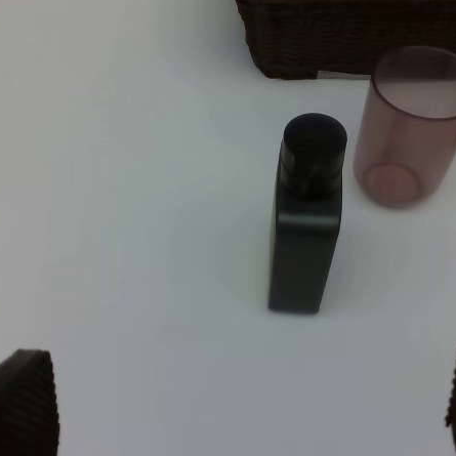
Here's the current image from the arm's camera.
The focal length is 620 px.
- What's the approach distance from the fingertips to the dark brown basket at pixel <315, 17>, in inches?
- Ignoring sideways offset, the dark brown basket at pixel <315, 17> is ahead of the fingertips along the gripper's axis by 14.2 in.
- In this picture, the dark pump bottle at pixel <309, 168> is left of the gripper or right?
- Horizontally, the dark pump bottle at pixel <309, 168> is offset from the gripper to the right.
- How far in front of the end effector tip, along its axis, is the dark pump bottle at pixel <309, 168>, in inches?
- Along the gripper's pointing direction, the dark pump bottle at pixel <309, 168> lies ahead of the fingertips by 7.1 in.
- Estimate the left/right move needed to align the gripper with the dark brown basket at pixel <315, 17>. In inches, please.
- The horizontal offset in the image from the tool tip to the dark brown basket at pixel <315, 17> is 2.2 in right.
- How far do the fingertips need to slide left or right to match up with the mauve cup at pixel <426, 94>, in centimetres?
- In the left-right direction, the mauve cup at pixel <426, 94> is displaced from the claw by 12.0 cm right.
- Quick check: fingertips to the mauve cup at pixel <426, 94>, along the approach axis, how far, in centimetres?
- In the pointing direction, the distance still to close between the jaws and the mauve cup at pixel <426, 94> is 29.5 cm.
